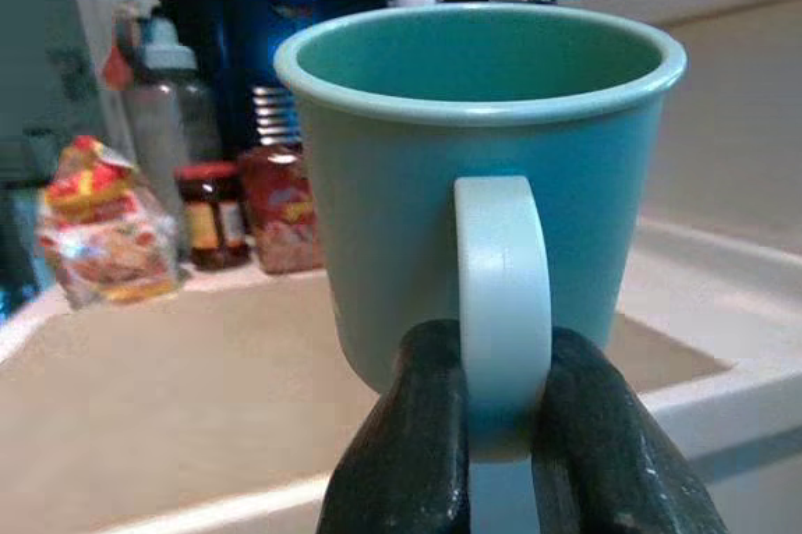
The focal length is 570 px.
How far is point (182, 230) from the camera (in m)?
0.596
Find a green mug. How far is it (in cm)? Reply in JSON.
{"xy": [479, 134], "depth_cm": 9.3}
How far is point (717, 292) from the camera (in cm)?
41.0
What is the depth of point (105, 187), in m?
0.489
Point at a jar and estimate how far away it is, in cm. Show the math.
Location: (209, 186)
Endpoints: (205, 164), (224, 268)
Size in pixels = √((224 - 205)² + (268 - 164)²) = 106 px
True size ≈ 10.5 cm
Distance from the camera = focal length × true size / size in pixels = 570 × 10.5 / 106 = 56.5 cm
